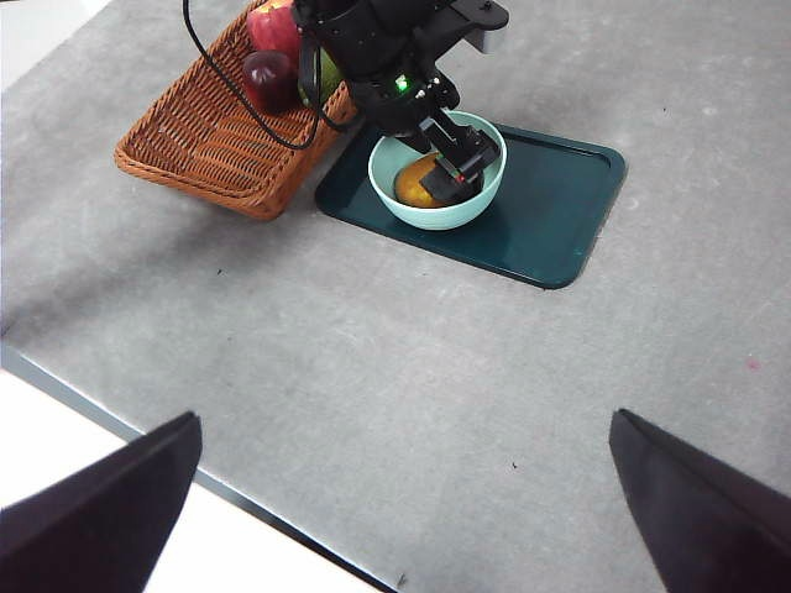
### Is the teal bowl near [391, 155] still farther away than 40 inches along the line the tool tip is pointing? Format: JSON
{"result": false}

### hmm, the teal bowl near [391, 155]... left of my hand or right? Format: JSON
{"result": "left"}

